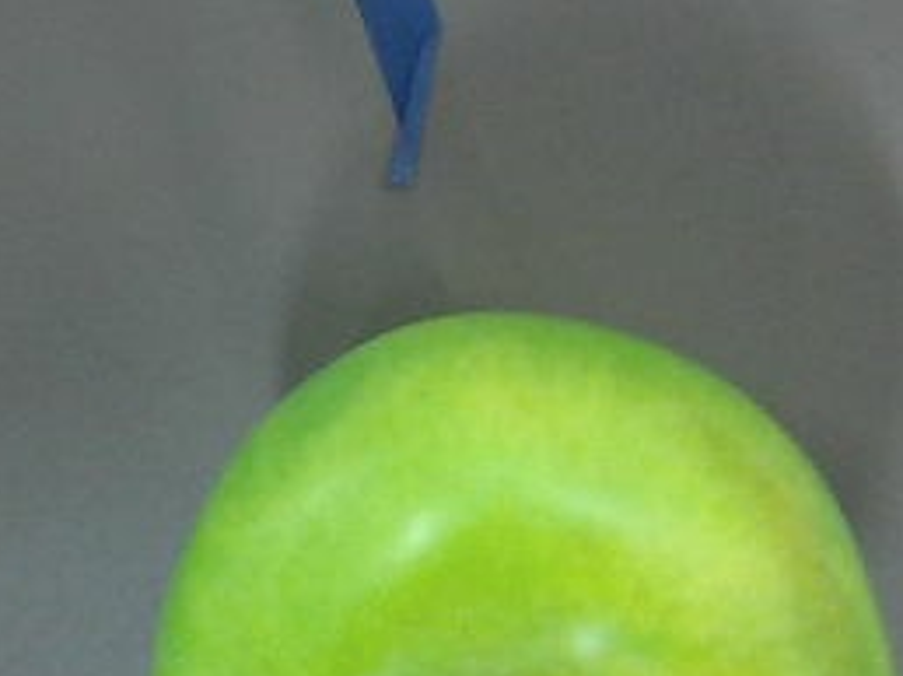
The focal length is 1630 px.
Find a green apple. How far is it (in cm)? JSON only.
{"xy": [523, 663], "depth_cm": 16.2}
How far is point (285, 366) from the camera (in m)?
0.23
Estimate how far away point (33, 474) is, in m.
0.23
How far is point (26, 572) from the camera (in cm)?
23.5
